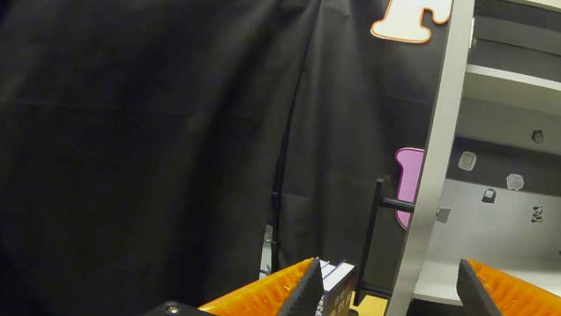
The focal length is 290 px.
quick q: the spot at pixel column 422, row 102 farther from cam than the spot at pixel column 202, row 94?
yes

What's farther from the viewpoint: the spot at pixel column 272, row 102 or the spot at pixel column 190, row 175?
the spot at pixel column 272, row 102

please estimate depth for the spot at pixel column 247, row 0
49.9 cm

